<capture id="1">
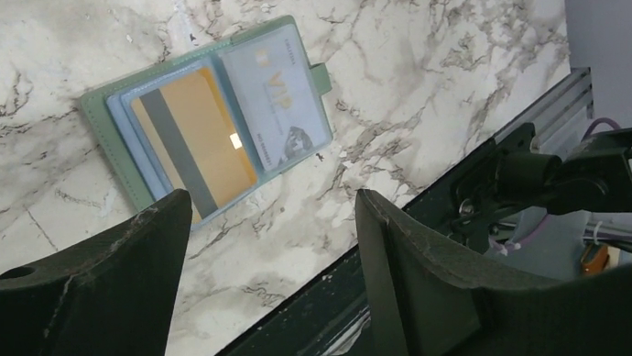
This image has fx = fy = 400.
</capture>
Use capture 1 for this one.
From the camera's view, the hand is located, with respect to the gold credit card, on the right.
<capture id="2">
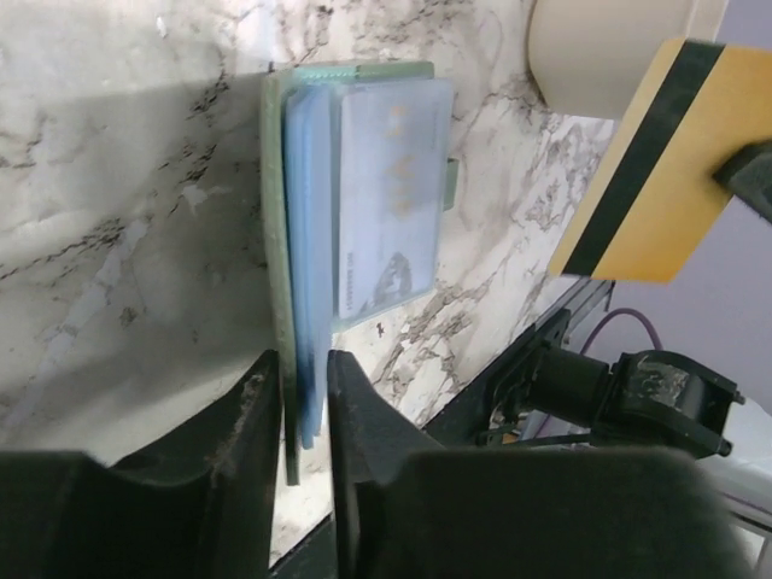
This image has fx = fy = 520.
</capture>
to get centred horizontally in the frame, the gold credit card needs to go left.
